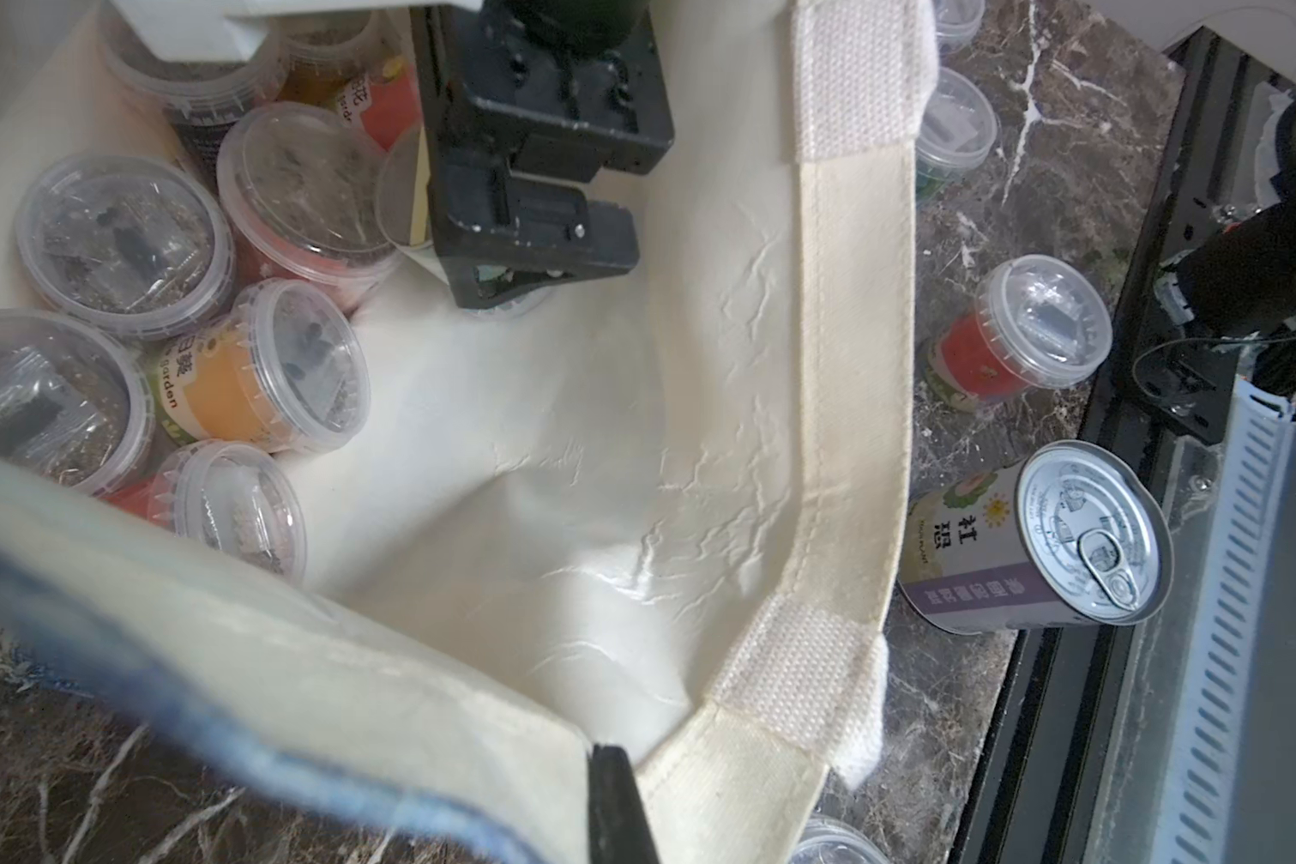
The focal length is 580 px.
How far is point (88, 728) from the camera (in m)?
0.237
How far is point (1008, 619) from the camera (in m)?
0.268
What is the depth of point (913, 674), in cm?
29.9
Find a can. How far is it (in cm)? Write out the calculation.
Position in the image: (1014, 559)
Edges: (1029, 456), (1038, 628)
Apparent span = √((1038 - 1029)² + (628 - 456)²) = 172 px
Actual span ≈ 7.1 cm
Depth = focal length · actual span / apparent span = 580 · 7.1 / 172 = 23.9 cm
